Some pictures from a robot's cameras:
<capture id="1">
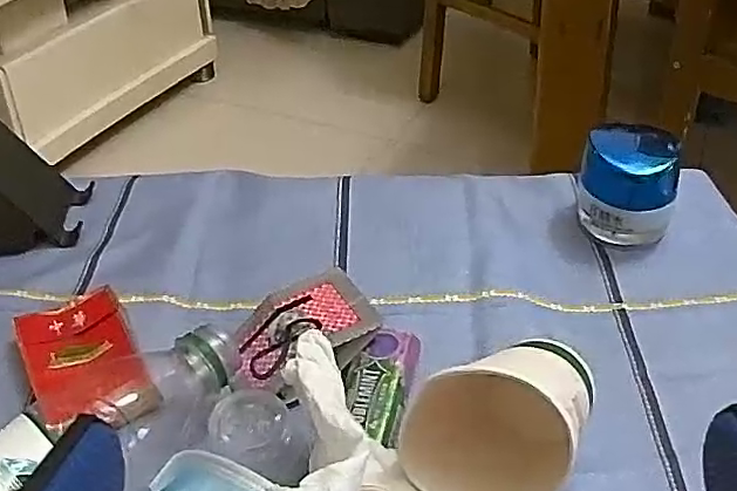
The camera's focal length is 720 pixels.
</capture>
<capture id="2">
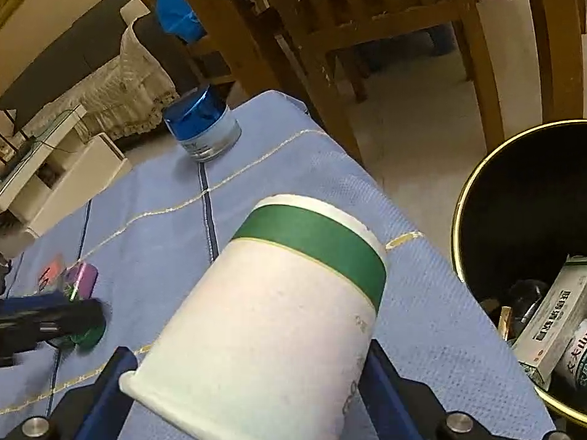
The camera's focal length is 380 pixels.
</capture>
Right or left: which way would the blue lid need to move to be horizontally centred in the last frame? right
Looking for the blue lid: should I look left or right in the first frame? right
